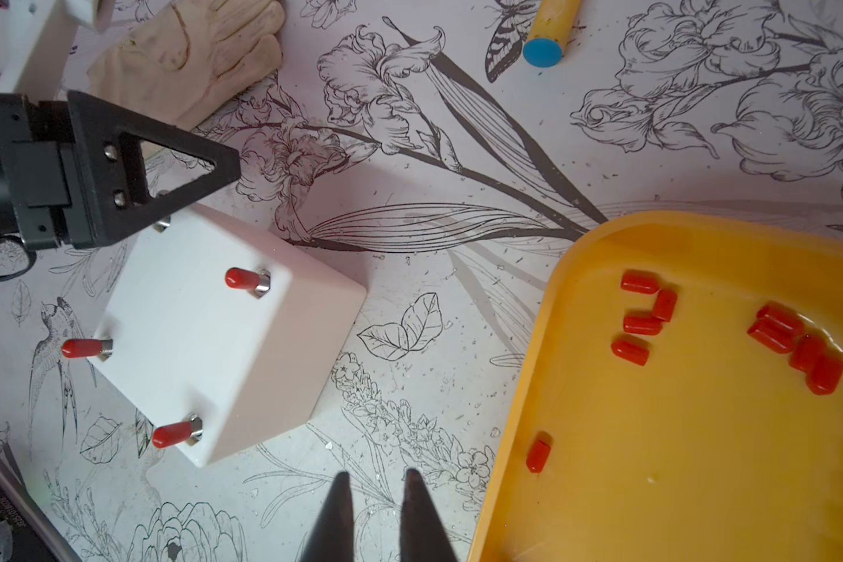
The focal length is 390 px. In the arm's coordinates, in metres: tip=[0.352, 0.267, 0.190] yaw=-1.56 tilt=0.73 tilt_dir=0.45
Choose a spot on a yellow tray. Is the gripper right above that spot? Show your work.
Yellow tray: pixel (728, 503)
Going straight down, the gripper lands at: (469, 405)
Gap right in the image ≈ 0.134 m
Gap up in the image ≈ -0.039 m
Image right, in the arm's axes = (cos(yaw), sin(yaw)) = (cos(-1.56), sin(-1.56)) = (0.011, -1.000)
Image up, in the arm's axes = (-sin(yaw), cos(yaw)) = (1.000, 0.011)
Move = gap right · image right + gap up · image up = 0.134 · (0.011, -1.000) + (-0.039) · (1.000, 0.011) = (-0.038, -0.134) m
Goal = tip + move = (0.352, 0.267) + (-0.038, -0.134) = (0.314, 0.133) m
Distance to move = √((-0.038)² + (-0.134)²) = 0.139 m
Lined up (within 0.02 m)? 0.139 ≥ 0.02, so no
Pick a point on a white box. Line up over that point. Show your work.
White box: pixel (221, 353)
Going straight down, the gripper lands at: (469, 405)
Gap right in the image ≈ -0.111 m
Gap up in the image ≈ 0.030 m
Image right, in the arm's axes = (cos(yaw), sin(yaw)) = (cos(-1.56), sin(-1.56)) = (0.011, -1.000)
Image up, in the arm's axes = (-sin(yaw), cos(yaw)) = (1.000, 0.011)
Move = gap right · image right + gap up · image up = -0.111 · (0.011, -1.000) + 0.030 · (1.000, 0.011) = (0.029, 0.111) m
Goal = tip + move = (0.352, 0.267) + (0.029, 0.111) = (0.381, 0.378) m
Distance to move = √(0.029² + 0.111²) = 0.115 m
Already lined up (within 0.02 m)? 0.115 ≥ 0.02, so no
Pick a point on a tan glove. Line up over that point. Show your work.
Tan glove: pixel (201, 54)
Going straight down, the gripper lands at: (469, 405)
Gap right in the image ≈ -0.244 m
Gap up in the image ≈ 0.296 m
Image right, in the arm's axes = (cos(yaw), sin(yaw)) = (cos(-1.56), sin(-1.56)) = (0.011, -1.000)
Image up, in the arm's axes = (-sin(yaw), cos(yaw)) = (1.000, 0.011)
Move = gap right · image right + gap up · image up = -0.244 · (0.011, -1.000) + 0.296 · (1.000, 0.011) = (0.293, 0.247) m
Goal = tip + move = (0.352, 0.267) + (0.293, 0.247) = (0.645, 0.514) m
Distance to move = √(0.293² + 0.247²) = 0.383 m
Already lined up (within 0.02 m)? 0.383 ≥ 0.02, so no
